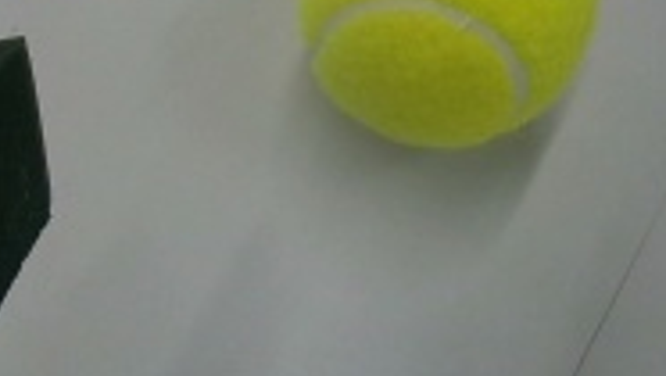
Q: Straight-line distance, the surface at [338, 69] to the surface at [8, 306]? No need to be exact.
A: about 9 cm
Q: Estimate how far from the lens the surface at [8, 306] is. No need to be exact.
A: about 18 cm
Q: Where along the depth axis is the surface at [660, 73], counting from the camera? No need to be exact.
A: about 22 cm
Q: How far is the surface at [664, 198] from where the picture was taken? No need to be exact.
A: about 21 cm
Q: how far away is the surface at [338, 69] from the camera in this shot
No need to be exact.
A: about 16 cm
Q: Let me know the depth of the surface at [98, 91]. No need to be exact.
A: about 20 cm
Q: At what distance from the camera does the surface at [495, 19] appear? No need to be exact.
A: about 15 cm
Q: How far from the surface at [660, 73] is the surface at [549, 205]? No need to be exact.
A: about 5 cm
